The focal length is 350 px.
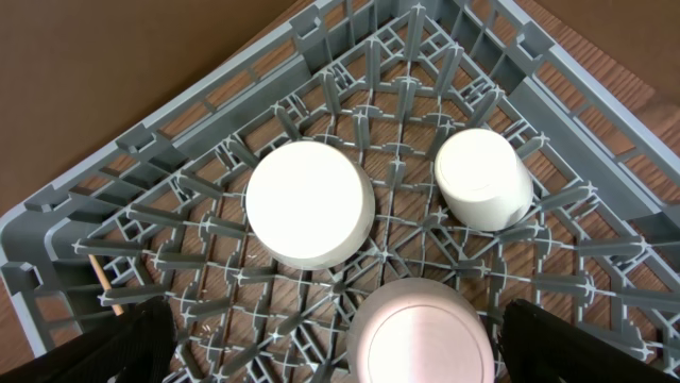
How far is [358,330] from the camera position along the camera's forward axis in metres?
0.274

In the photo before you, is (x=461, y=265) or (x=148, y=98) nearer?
(x=461, y=265)

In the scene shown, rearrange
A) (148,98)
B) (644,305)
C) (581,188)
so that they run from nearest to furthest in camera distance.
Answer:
(581,188) → (644,305) → (148,98)

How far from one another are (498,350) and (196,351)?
0.298 meters

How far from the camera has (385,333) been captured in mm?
249

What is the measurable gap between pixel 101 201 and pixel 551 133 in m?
0.460

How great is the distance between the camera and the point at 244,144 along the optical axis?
399mm

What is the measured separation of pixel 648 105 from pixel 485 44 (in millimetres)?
195

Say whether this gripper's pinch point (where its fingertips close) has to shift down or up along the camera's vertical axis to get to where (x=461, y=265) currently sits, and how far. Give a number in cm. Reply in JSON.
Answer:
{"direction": "down", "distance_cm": 3.8}

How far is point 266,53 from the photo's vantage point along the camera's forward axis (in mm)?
342

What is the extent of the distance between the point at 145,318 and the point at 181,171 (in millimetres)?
277

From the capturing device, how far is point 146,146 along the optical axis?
326 mm

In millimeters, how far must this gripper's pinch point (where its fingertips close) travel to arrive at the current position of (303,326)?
272

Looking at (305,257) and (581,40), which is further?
(581,40)

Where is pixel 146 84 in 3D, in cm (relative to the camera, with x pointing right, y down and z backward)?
(-21.5, -11.9, -38.5)

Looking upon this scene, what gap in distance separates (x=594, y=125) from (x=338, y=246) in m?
0.270

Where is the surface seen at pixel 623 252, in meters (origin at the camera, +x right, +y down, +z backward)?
(0.239, 0.052, -0.284)

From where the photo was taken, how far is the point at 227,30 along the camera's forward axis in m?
0.408

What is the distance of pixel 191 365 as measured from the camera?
0.345m

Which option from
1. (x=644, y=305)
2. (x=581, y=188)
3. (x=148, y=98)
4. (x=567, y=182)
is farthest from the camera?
(x=148, y=98)

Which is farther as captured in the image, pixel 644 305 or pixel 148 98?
pixel 148 98

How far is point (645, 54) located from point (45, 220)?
62.1 cm

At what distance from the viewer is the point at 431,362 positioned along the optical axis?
0.243m

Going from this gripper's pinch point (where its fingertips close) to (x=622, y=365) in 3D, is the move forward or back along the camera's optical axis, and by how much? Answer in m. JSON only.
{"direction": "back", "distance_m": 0.035}

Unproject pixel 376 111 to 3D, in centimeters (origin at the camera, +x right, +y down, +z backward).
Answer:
(4.2, -8.4, -36.7)

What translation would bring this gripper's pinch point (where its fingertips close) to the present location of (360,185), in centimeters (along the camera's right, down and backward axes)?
(2.0, -3.9, -18.7)

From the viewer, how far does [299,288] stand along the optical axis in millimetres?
353
